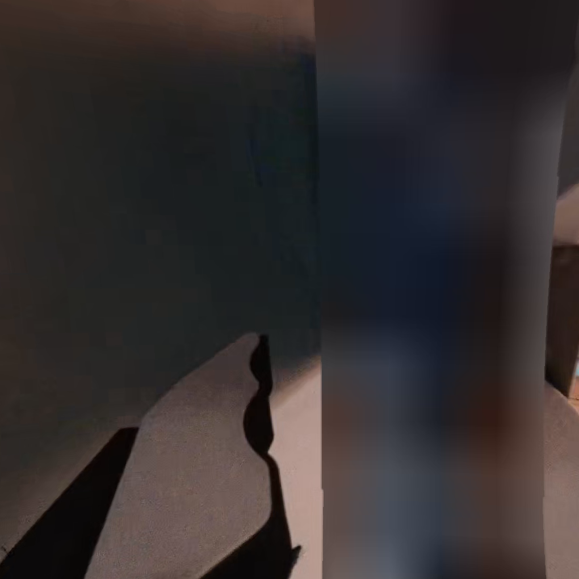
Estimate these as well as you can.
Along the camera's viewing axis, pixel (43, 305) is 0.113 m out.
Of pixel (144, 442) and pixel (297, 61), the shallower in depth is pixel (144, 442).
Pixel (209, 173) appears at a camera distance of 0.150 m.
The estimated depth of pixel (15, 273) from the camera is 0.108 m.
